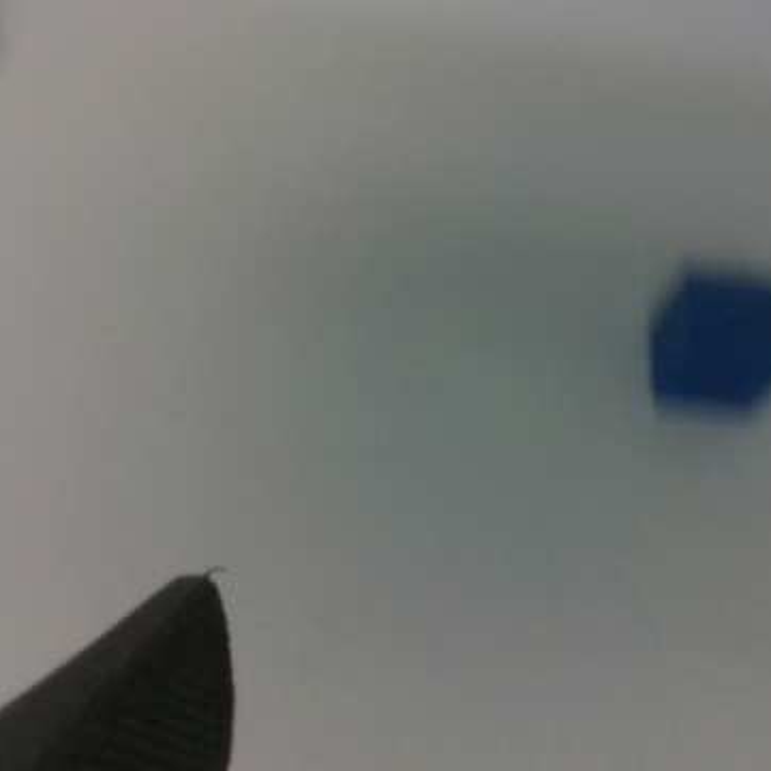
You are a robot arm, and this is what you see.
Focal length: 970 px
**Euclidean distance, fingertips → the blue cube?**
Distance is 0.330 m.

